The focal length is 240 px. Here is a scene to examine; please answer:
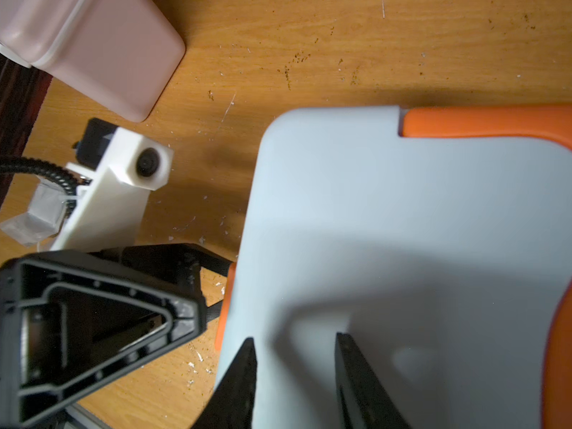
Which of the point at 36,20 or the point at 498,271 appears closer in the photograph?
the point at 498,271

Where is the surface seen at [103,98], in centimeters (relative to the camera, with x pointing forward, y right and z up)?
(33.1, -24.9, 14.8)

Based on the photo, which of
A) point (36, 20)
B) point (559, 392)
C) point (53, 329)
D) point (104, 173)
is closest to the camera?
point (559, 392)

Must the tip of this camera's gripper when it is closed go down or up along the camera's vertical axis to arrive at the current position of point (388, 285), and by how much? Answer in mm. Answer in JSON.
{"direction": "up", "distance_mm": 25}

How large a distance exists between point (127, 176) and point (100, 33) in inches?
10.61

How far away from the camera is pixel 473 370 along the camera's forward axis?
7.9 cm

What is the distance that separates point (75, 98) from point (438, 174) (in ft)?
2.005

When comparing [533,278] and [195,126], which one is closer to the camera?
[533,278]

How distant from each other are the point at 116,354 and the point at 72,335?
0.063 feet

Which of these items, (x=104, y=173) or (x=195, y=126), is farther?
(x=195, y=126)

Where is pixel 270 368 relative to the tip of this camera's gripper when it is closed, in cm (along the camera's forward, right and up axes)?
(0.4, -0.9, -0.9)

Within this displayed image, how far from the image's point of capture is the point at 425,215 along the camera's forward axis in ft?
0.303

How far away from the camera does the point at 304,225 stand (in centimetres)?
10.8

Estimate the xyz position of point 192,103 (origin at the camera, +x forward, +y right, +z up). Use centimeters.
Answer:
(36.0, -13.8, 15.4)

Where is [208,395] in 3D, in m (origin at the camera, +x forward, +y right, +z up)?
(0.270, -0.085, -0.188)

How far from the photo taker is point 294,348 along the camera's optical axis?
0.319 feet

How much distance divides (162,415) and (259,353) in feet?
0.913

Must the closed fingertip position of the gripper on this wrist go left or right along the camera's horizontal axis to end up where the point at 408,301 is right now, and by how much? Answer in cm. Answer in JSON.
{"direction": "right", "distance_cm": 4.3}

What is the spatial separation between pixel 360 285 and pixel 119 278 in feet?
0.333

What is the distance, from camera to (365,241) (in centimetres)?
9.7

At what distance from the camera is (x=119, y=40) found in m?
0.308

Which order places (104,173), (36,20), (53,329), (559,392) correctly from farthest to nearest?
(36,20), (104,173), (53,329), (559,392)

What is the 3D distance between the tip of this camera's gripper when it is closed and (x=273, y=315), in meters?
0.015

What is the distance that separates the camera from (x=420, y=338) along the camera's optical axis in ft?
0.279

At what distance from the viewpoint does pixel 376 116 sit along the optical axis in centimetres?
10.7

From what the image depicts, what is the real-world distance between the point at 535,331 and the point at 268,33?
0.396 metres

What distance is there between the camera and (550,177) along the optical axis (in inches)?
3.25
